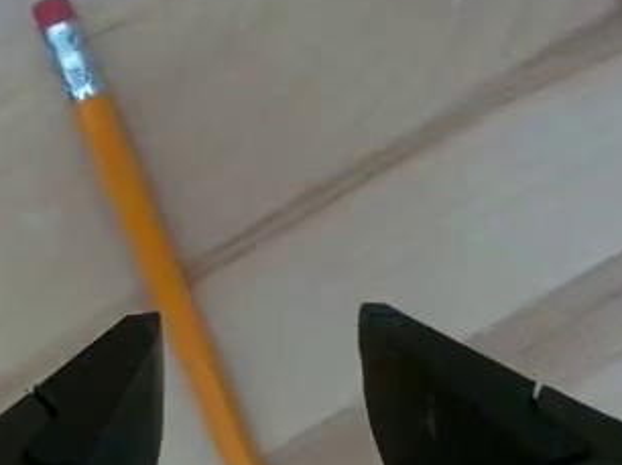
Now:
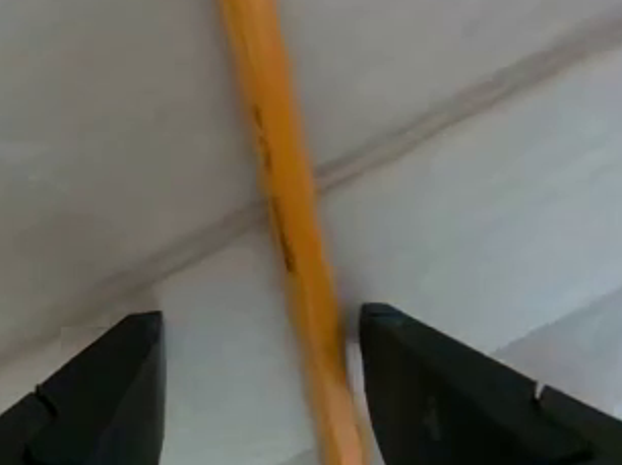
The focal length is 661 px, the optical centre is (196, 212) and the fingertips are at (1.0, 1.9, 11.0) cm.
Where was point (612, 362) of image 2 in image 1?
[553, 363]
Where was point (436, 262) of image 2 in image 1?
[368, 289]
